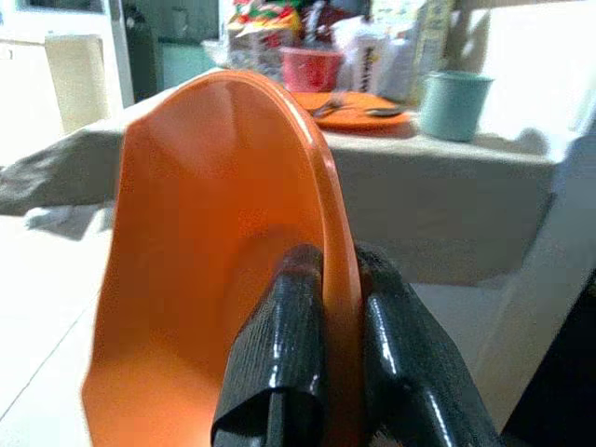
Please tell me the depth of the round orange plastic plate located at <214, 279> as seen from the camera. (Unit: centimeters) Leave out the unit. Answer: 19.5
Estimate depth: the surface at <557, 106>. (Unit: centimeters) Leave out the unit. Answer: 44.9
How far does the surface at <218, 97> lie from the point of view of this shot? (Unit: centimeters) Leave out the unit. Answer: 13.3
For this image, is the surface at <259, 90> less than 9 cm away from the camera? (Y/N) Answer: N
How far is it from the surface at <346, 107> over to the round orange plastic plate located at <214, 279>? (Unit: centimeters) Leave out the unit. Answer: 46.8
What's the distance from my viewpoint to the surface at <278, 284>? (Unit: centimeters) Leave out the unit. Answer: 7.1
